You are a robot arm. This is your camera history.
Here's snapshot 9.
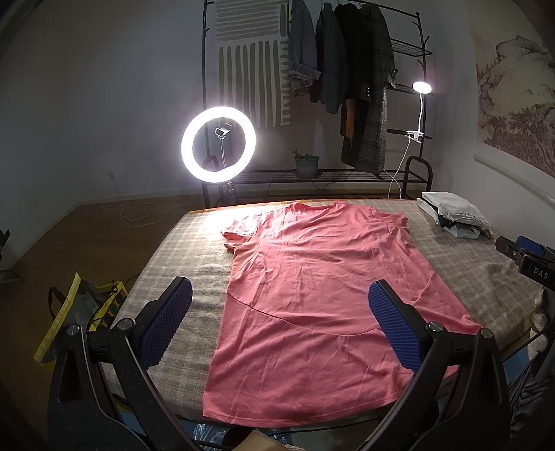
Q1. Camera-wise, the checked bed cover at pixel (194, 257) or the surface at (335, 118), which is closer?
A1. the checked bed cover at pixel (194, 257)

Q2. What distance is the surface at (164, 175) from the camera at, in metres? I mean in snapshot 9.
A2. 1.63 meters

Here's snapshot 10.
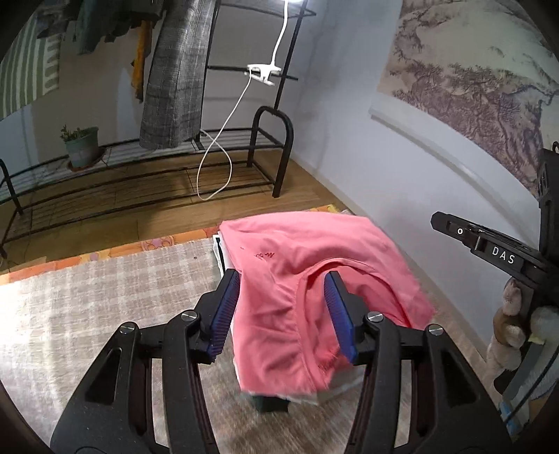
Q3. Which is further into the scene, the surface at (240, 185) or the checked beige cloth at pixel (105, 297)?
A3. the surface at (240, 185)

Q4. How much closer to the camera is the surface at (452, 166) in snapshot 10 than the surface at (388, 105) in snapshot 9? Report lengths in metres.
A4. 0.80 meters

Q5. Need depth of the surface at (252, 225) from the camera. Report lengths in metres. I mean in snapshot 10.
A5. 0.29 meters

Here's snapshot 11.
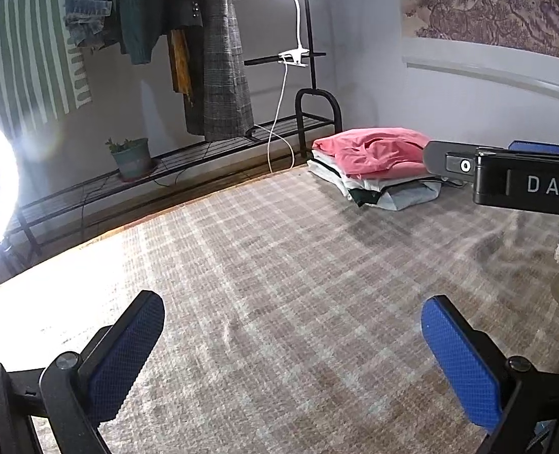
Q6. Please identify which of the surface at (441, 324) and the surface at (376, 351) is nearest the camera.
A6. the surface at (441, 324)

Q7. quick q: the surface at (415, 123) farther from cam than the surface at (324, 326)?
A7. yes

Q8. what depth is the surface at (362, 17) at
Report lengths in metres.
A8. 1.32 meters

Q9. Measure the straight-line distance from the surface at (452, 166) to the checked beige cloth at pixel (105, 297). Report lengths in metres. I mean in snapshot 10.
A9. 0.99 meters

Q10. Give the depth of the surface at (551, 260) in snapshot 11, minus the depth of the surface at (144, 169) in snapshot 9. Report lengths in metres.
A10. -1.28 meters

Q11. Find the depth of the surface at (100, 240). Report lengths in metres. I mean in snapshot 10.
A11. 0.62 meters

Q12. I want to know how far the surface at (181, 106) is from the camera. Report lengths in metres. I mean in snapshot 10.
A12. 0.51 meters

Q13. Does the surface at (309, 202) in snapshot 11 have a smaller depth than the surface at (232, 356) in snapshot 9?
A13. no

